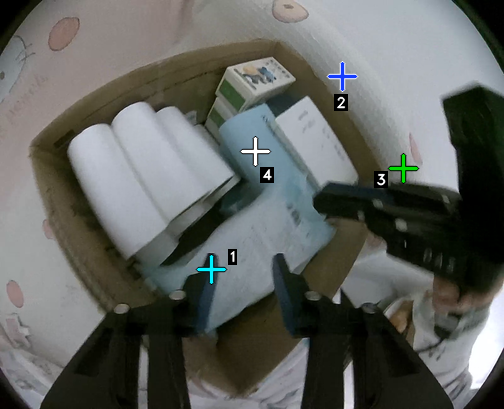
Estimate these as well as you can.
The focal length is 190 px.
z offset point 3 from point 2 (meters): 0.033
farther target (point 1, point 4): point 4
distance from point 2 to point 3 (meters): 0.165
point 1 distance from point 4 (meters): 0.135
